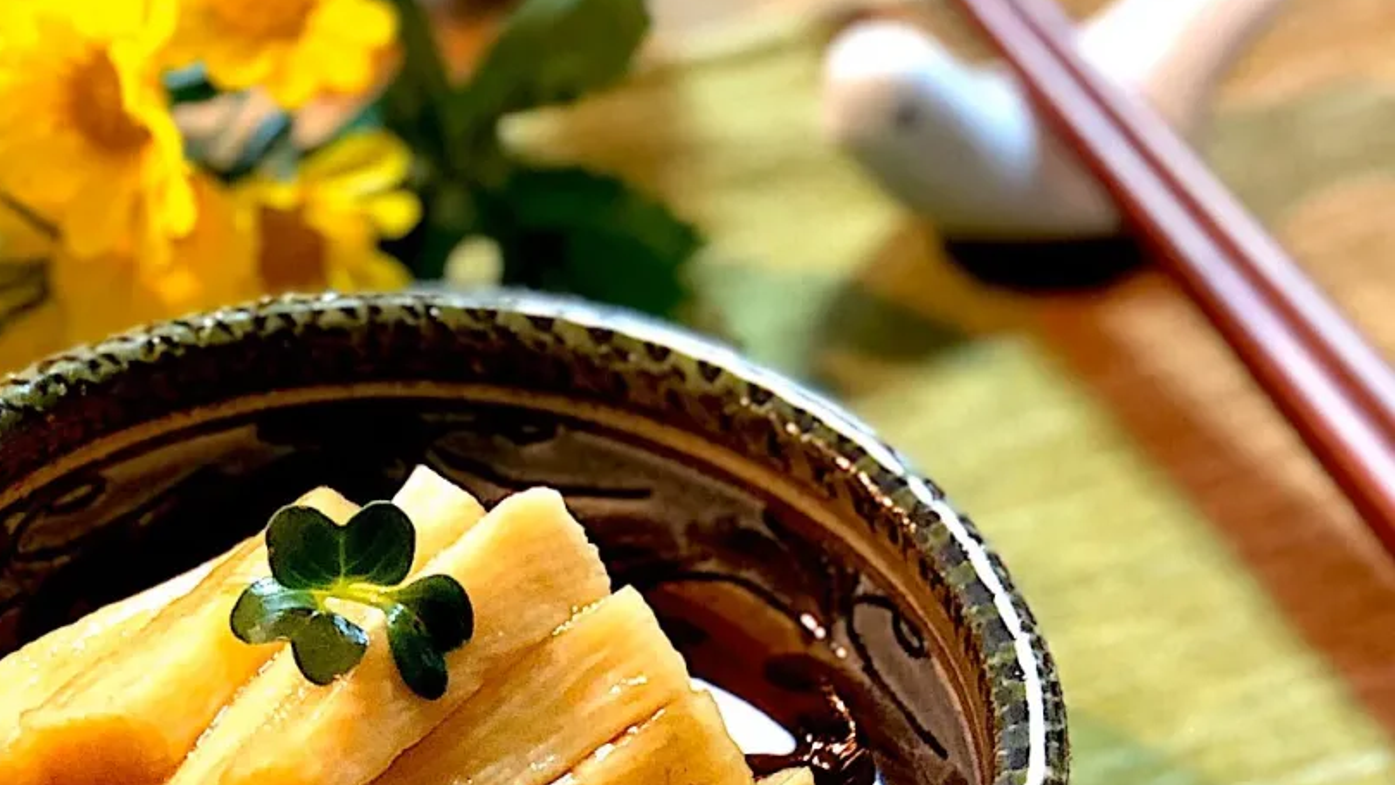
Not the pixel distance, the real one: how far is the bird-shaped chopstick rest at pixel (992, 118) from the green herb garnish at pixel (354, 578)?
Around 17 cm.

Please compare the green herb garnish and the yellow chrysanthemum at pixel (87, 113) and say which is nearer to the camera.
The green herb garnish is nearer.

depth from camera for point (550, 533)
Roughly 25 cm from the viewpoint.

Where along the depth axis is the bird-shaped chopstick rest, counting from the camera?
Its depth is about 39 cm.

Relative to the camera, is point (97, 107) nearer than the cut yam piece at pixel (373, 699)?
No

Guess how far point (1237, 504) is from the lens.
36 cm.

How far does point (276, 47) lie from the point of view of this shot?
Around 33 cm.

Distance between the cut yam piece at pixel (373, 699) and the yellow chrysanthemum at pixel (87, 113) please
Roughly 10 cm.

